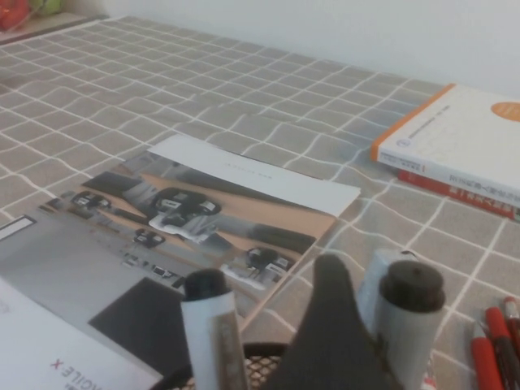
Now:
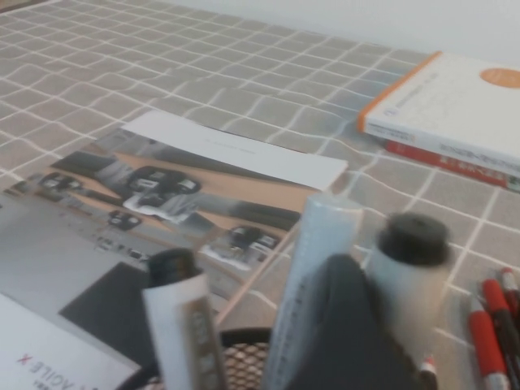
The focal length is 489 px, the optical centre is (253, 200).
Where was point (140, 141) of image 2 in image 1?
[164, 164]
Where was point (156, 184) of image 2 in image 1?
[179, 204]
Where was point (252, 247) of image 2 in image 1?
[267, 268]
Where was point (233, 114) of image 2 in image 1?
[253, 139]
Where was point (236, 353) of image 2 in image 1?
[251, 365]
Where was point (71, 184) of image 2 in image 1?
[101, 203]
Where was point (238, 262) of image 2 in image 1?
[254, 282]
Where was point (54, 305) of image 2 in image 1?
[84, 315]
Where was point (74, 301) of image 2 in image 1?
[102, 313]
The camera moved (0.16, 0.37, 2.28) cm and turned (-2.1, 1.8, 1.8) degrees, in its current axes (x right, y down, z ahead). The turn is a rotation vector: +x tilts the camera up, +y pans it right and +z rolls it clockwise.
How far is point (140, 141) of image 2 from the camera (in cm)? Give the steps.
Same point in image 1: (164, 164)
Lens distortion: small
Without the rotation = (164, 164) rotated by (2.1, -1.8, -1.8) degrees = (146, 149)
Shift in y = 149 - 141 = 8 px, too small to triangulate
Depth by eye ~ 44.6 cm
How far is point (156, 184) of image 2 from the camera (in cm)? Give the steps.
Same point in image 1: (179, 204)
Lens distortion: small
Without the rotation = (179, 204) rotated by (2.1, -1.8, -1.8) degrees = (163, 189)
Shift in x = 163 - 156 = 7 px, too small to triangulate
Depth by eye ~ 38.9 cm
